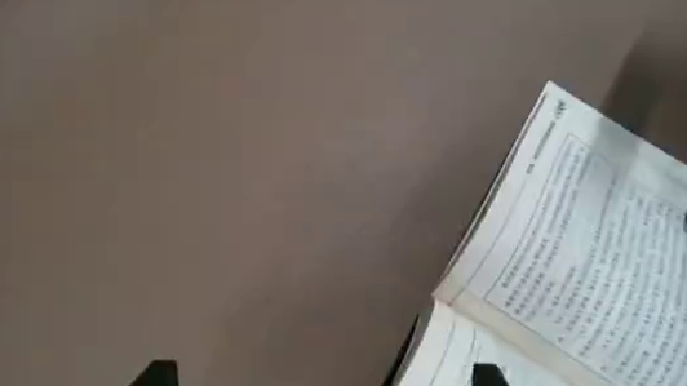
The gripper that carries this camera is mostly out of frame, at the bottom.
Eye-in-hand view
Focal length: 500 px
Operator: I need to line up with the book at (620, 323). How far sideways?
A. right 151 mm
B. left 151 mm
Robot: A.
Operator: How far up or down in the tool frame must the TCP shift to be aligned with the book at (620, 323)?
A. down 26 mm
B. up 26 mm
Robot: A.
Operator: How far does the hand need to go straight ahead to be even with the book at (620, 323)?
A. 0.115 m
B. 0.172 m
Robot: A.
